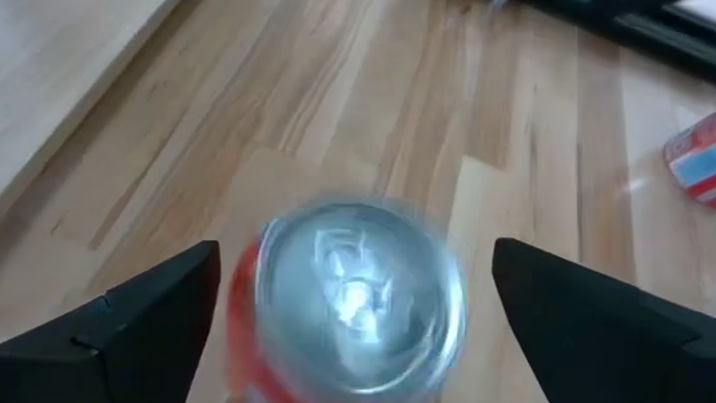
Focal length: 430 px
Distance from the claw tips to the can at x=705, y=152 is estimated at 331 millimetres.
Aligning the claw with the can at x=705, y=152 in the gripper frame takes 263 millimetres right and 27 millimetres down.
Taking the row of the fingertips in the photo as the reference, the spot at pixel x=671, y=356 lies below it.
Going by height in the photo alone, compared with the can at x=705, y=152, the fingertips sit lower.
